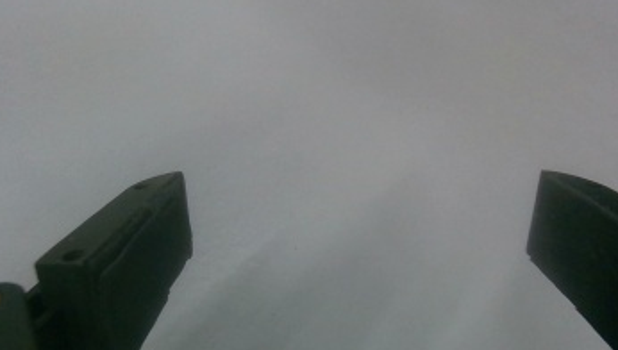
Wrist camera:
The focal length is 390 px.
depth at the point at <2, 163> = 148mm
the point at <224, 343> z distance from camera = 119mm
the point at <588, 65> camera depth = 219mm
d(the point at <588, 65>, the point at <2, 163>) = 294mm
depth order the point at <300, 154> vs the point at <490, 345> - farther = The point at <300, 154>
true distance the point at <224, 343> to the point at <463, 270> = 86mm
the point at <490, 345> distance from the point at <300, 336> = 62mm
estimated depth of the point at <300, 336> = 123mm
